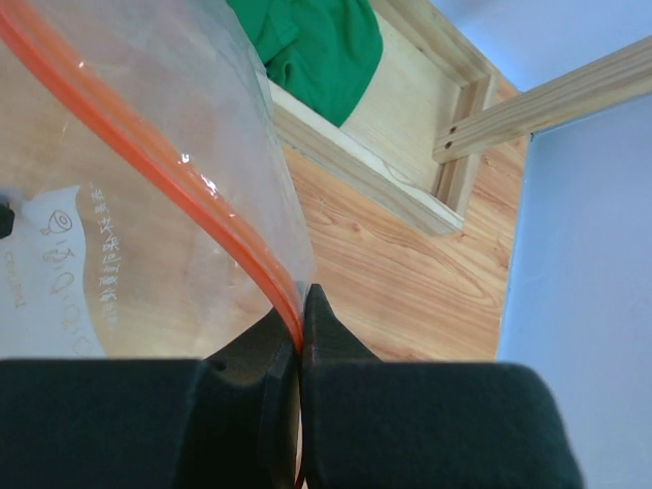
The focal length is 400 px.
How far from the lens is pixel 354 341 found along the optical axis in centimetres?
9.0

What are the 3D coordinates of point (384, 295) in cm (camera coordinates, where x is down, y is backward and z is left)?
(5.7, -44.6, -6.4)

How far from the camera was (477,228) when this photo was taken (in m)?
0.541

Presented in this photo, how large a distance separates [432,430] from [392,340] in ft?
1.412

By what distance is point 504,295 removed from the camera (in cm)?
55.7

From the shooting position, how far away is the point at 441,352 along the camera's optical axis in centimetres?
48.2

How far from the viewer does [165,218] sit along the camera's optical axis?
0.343m

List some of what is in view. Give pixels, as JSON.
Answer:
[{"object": "zipper", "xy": [151, 161]}]

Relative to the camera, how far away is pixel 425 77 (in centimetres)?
51.2

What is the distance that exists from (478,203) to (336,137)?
0.269m

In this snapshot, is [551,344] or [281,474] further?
[551,344]

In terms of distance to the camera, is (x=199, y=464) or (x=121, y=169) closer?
(x=199, y=464)

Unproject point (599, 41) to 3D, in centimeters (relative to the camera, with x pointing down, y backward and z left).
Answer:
(-27.5, -54.0, -37.2)

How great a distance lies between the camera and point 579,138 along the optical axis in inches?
24.50

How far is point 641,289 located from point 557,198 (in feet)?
0.613

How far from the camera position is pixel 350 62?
43.9cm

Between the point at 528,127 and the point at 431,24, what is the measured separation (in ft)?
0.595

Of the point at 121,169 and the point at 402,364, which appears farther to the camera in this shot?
the point at 121,169
